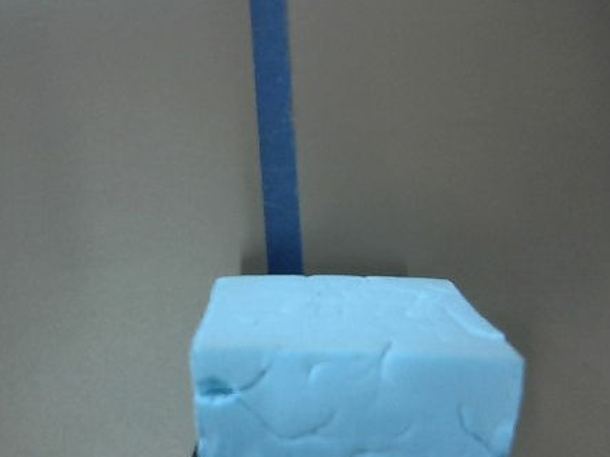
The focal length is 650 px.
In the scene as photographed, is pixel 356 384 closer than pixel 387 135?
Yes

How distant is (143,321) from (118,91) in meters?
0.07

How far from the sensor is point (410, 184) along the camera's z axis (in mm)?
179

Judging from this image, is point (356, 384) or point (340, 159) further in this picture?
point (340, 159)

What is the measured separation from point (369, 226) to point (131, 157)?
0.07 metres

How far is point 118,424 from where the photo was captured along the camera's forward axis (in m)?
0.19

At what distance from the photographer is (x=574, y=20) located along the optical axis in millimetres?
172

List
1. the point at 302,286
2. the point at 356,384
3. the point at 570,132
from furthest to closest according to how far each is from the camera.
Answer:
the point at 570,132 → the point at 302,286 → the point at 356,384

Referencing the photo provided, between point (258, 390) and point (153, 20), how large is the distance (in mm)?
111

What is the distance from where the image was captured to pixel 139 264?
7.27 inches

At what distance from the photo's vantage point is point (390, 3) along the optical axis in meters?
0.17

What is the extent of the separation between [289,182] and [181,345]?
5.6cm

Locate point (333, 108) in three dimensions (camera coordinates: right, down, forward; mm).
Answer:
(8, -33, 177)

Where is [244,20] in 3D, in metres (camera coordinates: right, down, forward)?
(-0.016, -0.057, 0.176)

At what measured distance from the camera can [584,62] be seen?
0.17 meters

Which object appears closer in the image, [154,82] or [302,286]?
[302,286]

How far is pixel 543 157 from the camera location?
0.18 metres

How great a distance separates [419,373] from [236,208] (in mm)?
83

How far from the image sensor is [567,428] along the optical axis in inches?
7.24

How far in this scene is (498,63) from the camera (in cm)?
17.4

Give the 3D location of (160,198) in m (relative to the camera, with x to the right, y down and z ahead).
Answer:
(-0.041, -0.009, 0.182)

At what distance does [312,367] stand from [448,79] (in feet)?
0.31

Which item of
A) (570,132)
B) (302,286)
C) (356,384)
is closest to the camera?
(356,384)
